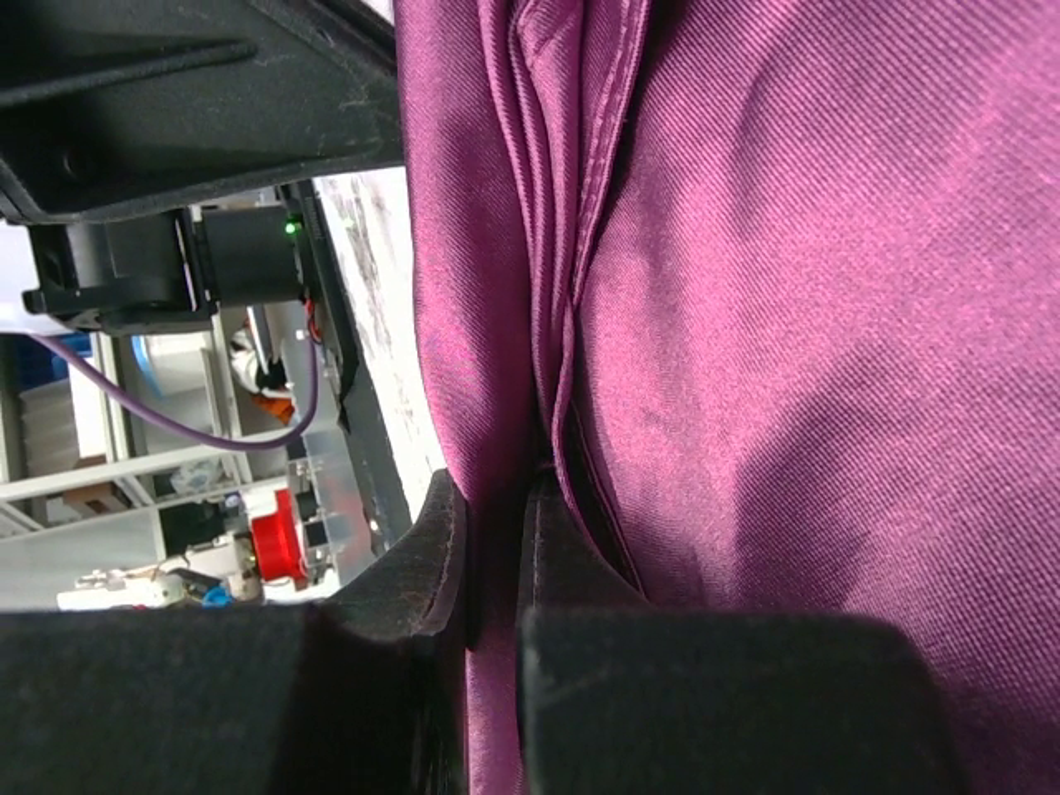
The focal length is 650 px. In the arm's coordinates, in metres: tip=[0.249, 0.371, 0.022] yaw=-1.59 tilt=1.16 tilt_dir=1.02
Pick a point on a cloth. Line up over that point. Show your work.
Cloth: pixel (737, 274)
Spot straight below the gripper: (552, 475)
Gap right in the picture ≈ 0.055 m
Gap up in the picture ≈ 0.057 m
Picture right, in the arm's axes = (cos(yaw), sin(yaw)) = (cos(-1.59), sin(-1.59)) = (-0.019, -1.000)
Picture up, in the arm's axes = (-sin(yaw), cos(yaw)) = (1.000, -0.019)
Move = gap right × picture right + gap up × picture up = 0.055 × (-0.019, -1.000) + 0.057 × (1.000, -0.019) = (0.056, -0.056) m
New position = tip + move = (0.249, 0.371) + (0.056, -0.056) = (0.305, 0.315) m
Length of the move = √(0.056² + (-0.056)²) = 0.079 m
Lined up before moving (within 0.02 m)? 0.079 ≥ 0.02, so no
